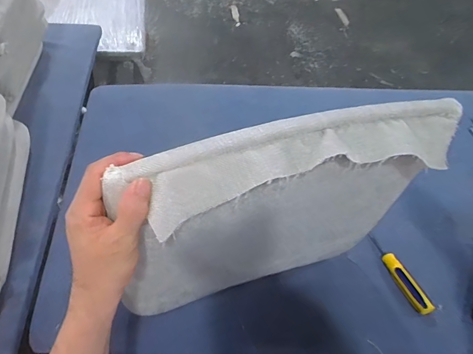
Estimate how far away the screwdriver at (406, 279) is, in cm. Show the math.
Edge pixels: (370, 234), (429, 314)
True size across the line of sight ≈ 18.8 cm
Size in the image = √((429 − 370)² + (314 − 234)²) = 99 px
Focal length ≈ 360 px
Depth = focal length × true size ÷ size in the image = 360 × 18.8 ÷ 99 = 68.4 cm
